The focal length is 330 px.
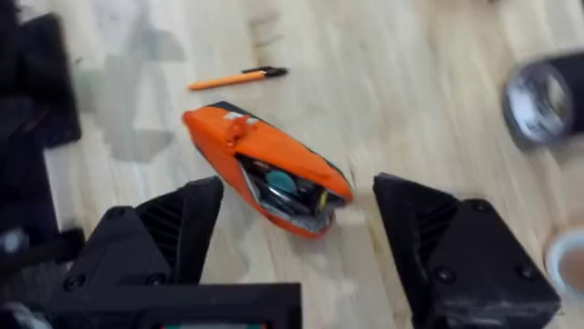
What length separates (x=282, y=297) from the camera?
0.094 metres

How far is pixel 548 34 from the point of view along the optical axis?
1.337 ft

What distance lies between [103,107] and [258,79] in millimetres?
244

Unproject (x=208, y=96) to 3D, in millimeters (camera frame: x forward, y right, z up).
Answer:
(476, -125, 90)

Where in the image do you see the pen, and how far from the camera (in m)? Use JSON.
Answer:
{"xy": [233, 79], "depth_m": 0.463}

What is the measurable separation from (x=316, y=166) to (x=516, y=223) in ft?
0.848

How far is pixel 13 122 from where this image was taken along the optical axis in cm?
50.9

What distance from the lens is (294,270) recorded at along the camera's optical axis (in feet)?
1.467

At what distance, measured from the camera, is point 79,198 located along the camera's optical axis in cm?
50.3

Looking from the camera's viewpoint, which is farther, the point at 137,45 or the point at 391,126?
the point at 137,45

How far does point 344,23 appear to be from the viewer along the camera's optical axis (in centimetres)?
44.9

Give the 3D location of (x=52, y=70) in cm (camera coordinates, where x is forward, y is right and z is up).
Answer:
(49.1, -35.9, 13.1)

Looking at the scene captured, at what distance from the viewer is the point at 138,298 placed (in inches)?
3.79

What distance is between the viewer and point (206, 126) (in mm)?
386

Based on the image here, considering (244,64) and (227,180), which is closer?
(227,180)

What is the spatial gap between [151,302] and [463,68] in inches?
17.39

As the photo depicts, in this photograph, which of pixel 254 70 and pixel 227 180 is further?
pixel 254 70

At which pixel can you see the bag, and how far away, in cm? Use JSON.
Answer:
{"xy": [246, 151], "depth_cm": 36.5}

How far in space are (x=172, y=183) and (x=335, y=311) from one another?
28.5 cm
